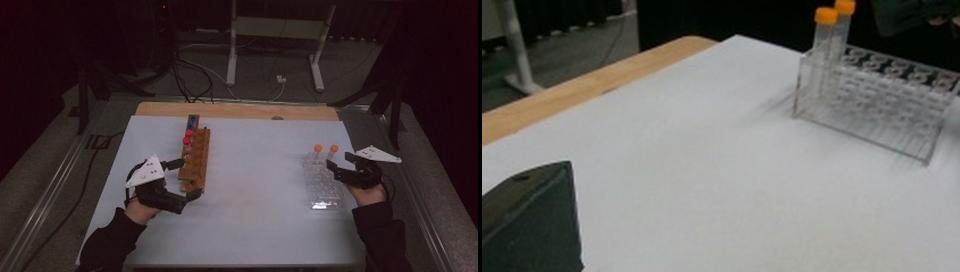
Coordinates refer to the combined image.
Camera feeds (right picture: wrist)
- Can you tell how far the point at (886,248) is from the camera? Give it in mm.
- Approximately 305 mm
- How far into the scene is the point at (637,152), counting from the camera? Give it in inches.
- Approximately 15.9 in
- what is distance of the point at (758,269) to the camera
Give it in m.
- Approximately 0.284 m
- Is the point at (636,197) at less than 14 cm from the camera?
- No
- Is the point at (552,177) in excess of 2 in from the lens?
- Yes
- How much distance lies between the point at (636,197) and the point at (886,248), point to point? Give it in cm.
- Approximately 20.3 cm
